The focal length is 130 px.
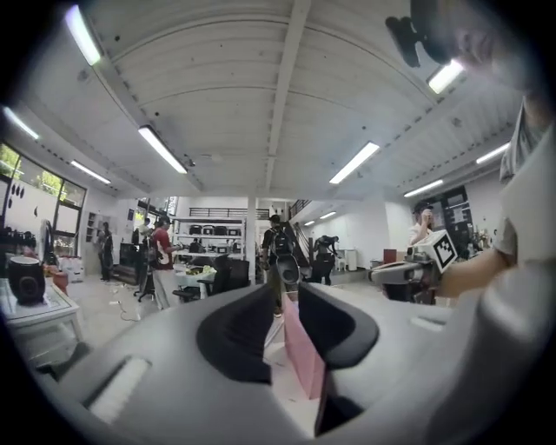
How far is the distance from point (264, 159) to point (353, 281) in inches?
169.93

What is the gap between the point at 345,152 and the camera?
2086 millimetres

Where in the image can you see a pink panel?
(304, 360)

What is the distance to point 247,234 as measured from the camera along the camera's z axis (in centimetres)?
334.6

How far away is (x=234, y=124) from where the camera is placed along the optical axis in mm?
1561

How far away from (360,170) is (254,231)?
2939mm

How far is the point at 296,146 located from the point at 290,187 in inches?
63.85

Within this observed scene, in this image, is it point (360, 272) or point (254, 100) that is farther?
point (360, 272)

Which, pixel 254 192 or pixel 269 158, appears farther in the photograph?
pixel 254 192

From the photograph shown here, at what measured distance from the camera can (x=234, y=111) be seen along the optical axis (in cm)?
134.6

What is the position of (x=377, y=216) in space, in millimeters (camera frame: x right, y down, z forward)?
(2924, -99, 3383)

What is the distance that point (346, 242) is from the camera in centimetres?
477.8

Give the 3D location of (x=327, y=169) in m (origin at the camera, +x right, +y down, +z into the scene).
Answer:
(1.068, -1.113, 2.694)

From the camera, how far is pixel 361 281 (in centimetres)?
351.2

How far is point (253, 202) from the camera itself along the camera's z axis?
3.532 metres

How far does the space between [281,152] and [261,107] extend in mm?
930

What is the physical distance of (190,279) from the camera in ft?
6.507

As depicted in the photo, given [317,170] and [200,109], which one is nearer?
[200,109]
